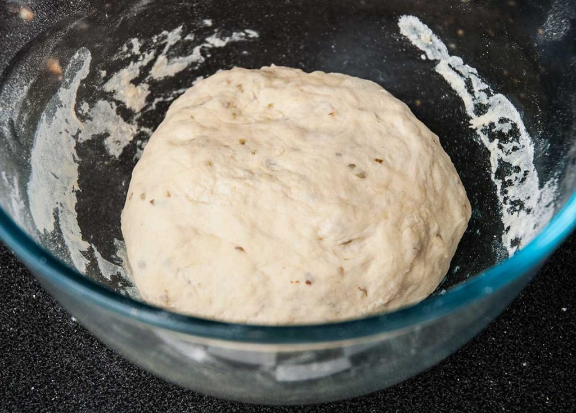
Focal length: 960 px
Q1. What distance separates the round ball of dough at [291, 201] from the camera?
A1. about 38.8 cm

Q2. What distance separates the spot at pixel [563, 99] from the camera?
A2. about 39.7 cm

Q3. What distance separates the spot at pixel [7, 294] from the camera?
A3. about 43.9 cm

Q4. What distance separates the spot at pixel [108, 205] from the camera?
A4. about 43.2 cm

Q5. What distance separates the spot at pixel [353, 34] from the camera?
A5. about 45.4 cm

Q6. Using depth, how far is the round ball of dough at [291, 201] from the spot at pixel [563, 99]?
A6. about 12.0 cm

